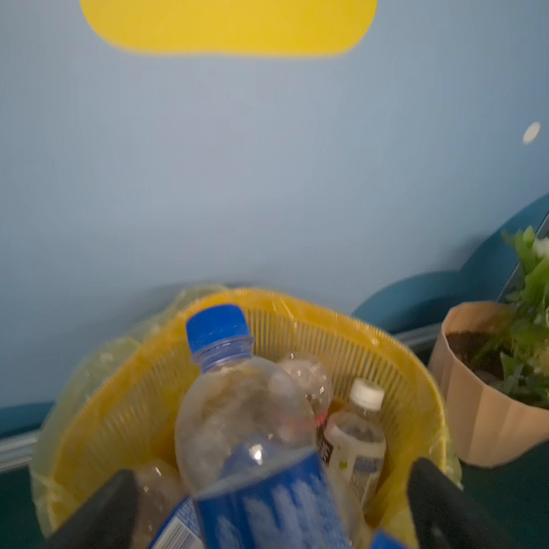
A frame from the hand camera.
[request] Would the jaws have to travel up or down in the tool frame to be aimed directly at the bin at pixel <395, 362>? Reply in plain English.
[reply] To aim directly at the bin at pixel <395, 362>, the end effector must shift, in its own frame, down.
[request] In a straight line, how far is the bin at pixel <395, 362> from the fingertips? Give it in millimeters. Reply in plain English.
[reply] The distance from the fingertips to the bin at pixel <395, 362> is 214 millimeters.
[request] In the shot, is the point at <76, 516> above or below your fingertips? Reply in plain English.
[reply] In the shot, the point at <76, 516> is below the fingertips.
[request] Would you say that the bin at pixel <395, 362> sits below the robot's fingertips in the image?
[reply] No.
